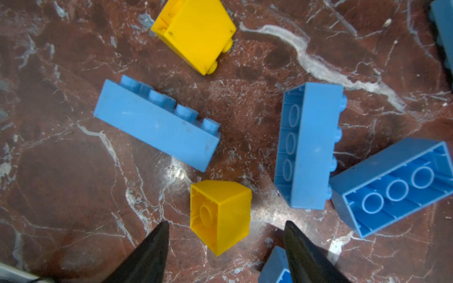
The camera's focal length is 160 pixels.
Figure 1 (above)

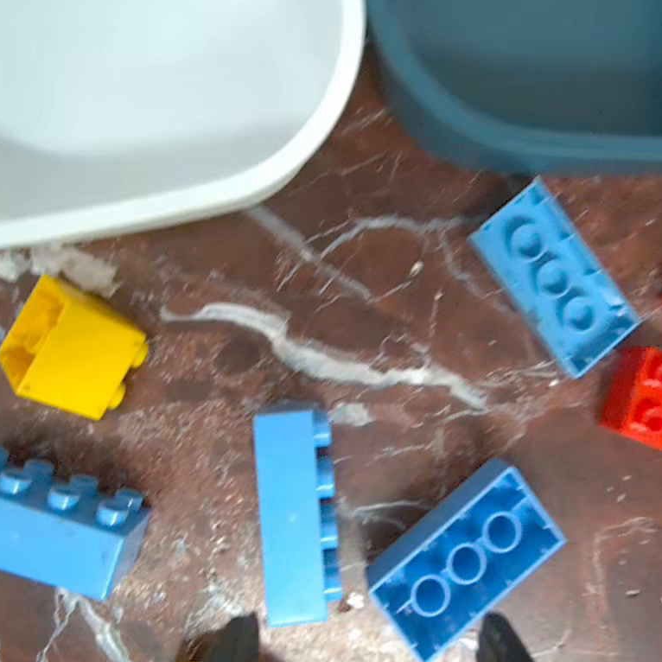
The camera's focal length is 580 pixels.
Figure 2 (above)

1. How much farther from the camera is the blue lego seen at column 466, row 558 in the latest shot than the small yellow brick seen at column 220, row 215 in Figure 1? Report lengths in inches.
4.5 inches
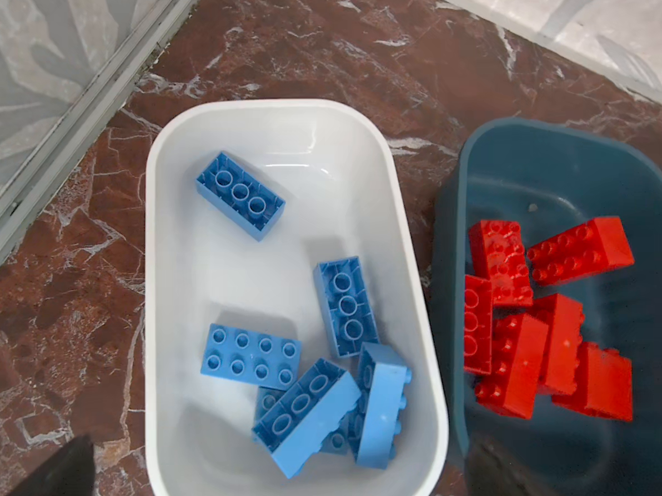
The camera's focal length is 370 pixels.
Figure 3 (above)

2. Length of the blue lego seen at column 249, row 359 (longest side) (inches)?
2.5 inches
